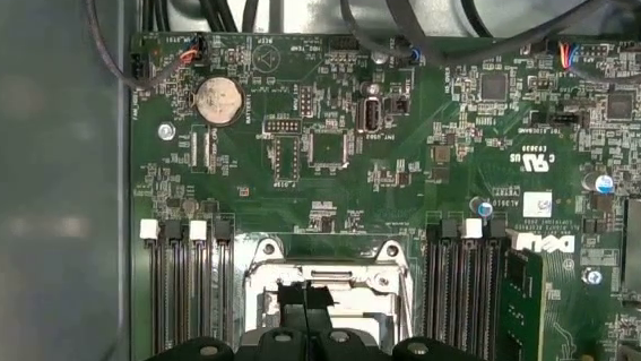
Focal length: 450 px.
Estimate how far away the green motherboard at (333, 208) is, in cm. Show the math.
Actual size ≈ 23.0 cm
Edge pixels: (132, 201), (627, 220)
Apparent size = √((627 - 132)² + (220 - 201)²) = 495 px
Distance = focal length × actual size / apparent size = 450 × 23.0 / 495 = 20.9 cm
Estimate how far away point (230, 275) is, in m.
0.204
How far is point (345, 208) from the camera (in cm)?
20.5
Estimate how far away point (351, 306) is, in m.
0.200
